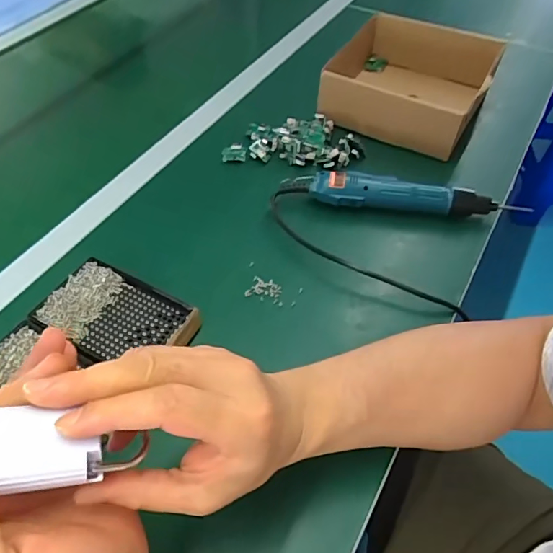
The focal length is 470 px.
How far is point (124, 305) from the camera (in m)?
0.441
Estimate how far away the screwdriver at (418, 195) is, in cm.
54.7
